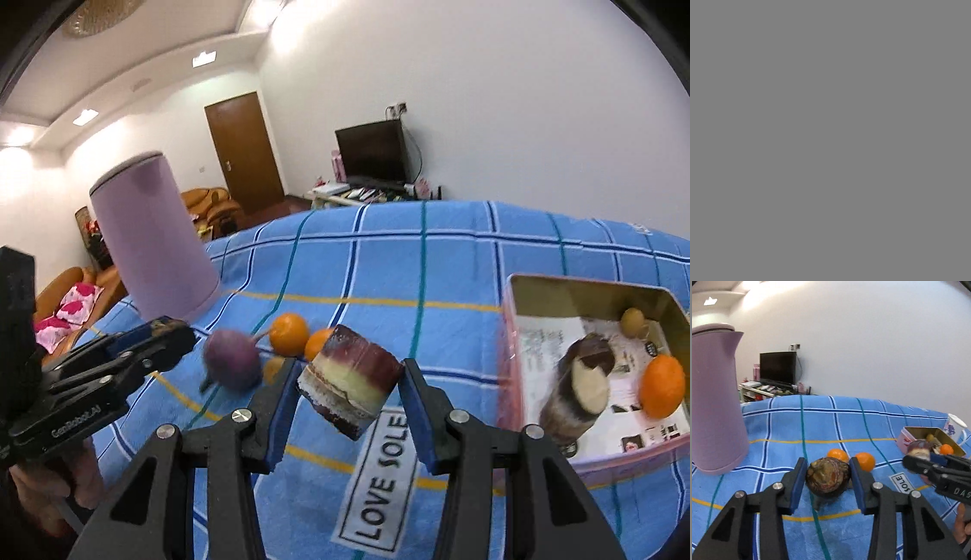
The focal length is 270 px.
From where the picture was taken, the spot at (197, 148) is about 321.0 cm away.
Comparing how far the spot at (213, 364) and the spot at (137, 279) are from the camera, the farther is the spot at (137, 279).
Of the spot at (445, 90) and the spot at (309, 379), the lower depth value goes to the spot at (309, 379).
